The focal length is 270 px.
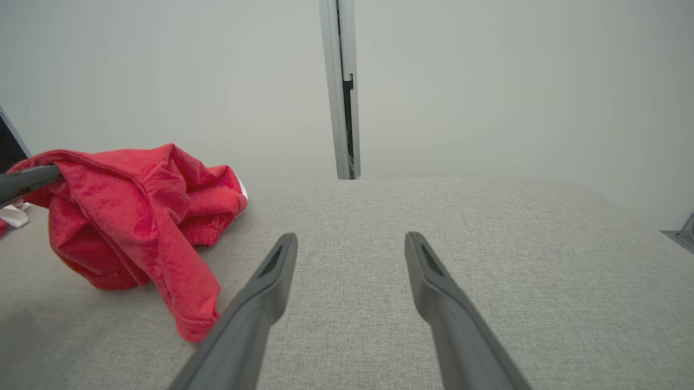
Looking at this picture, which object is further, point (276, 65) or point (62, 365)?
point (276, 65)

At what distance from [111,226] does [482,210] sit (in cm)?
36.5

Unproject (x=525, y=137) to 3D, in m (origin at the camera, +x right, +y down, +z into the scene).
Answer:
(0.421, -0.133, 0.619)

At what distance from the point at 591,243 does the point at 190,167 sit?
42.0 centimetres

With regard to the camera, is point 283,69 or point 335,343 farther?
point 283,69

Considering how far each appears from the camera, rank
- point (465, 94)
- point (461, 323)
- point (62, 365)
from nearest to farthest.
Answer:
point (461, 323), point (62, 365), point (465, 94)

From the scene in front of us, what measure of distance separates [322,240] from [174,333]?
0.486ft

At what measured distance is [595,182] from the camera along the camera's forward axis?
652mm

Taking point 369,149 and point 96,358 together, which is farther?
point 369,149

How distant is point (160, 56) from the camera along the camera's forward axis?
0.610 metres

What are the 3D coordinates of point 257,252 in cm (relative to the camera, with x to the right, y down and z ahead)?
(-9.0, 6.1, 27.8)

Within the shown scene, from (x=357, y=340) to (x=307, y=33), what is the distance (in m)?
0.583

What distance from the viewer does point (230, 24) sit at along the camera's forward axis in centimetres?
56.4

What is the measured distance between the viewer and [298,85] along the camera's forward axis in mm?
614

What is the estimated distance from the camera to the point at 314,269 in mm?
252

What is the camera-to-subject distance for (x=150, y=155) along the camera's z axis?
0.717 ft

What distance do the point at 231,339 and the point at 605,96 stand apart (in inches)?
31.61

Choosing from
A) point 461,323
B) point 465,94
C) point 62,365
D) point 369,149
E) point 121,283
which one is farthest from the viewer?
point 369,149

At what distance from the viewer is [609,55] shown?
516 millimetres

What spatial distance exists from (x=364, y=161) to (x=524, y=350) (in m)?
0.562

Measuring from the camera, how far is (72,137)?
0.742 metres

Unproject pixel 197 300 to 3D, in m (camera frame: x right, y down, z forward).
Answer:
(-0.106, 0.076, 0.190)

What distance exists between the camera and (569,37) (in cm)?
51.2
